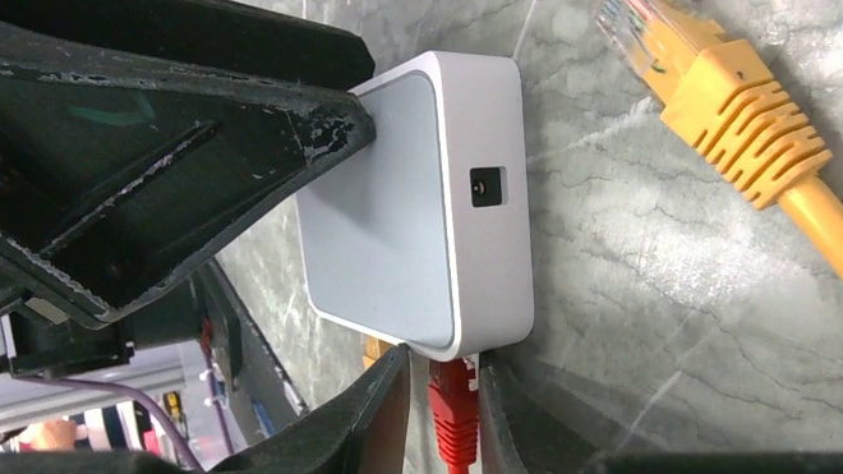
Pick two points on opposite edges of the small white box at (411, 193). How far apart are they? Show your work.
Physical span ≈ 6.7 cm
Edge pixels: (404, 64), (420, 352)
Apparent span = √((420 − 404)² + (352 − 64)²) = 288 px
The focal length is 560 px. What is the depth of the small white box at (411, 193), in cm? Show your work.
Distance from the camera = focal length × physical span / apparent span = 560 × 6.7 / 288 = 13.0 cm
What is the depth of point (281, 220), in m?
0.294
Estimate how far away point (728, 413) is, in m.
0.096
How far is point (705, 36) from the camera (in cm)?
8.2
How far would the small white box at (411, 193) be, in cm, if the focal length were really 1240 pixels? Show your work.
Distance from the camera = focal length × physical span / apparent span = 1240 × 6.7 / 288 = 28.8 cm
